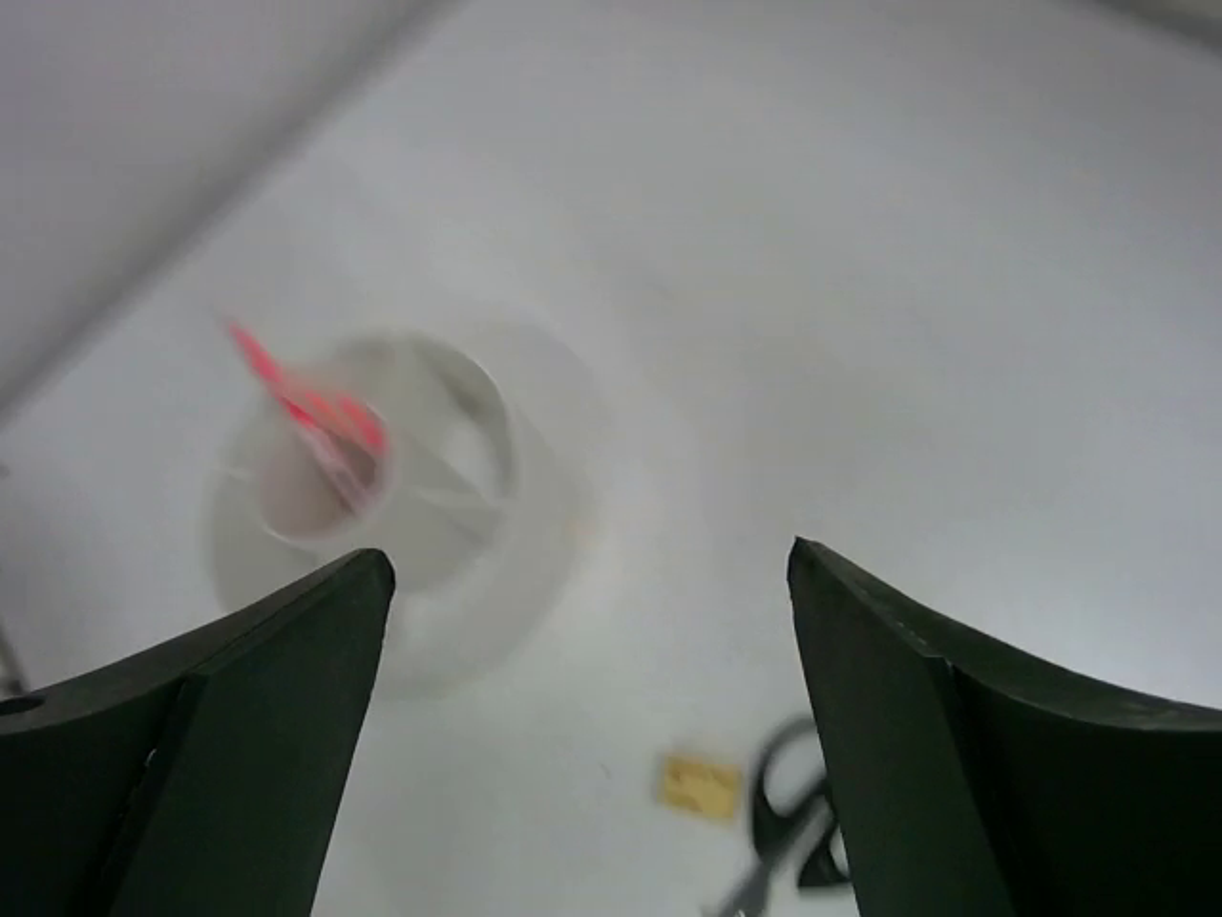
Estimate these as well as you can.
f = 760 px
- The small tan eraser, length end to end, in millimeters?
= 33
- What does the small tan eraser measure across, in millimeters?
= 21
- Estimate how far from the lens the small tan eraser is. (Unit: millimeters)
= 315
